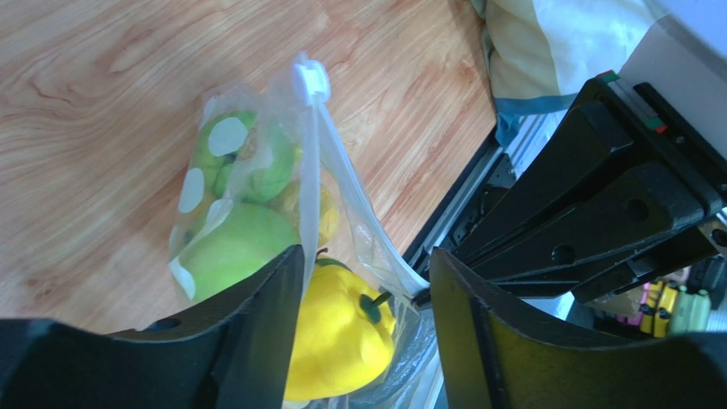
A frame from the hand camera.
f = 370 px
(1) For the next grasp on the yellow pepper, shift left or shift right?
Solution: left
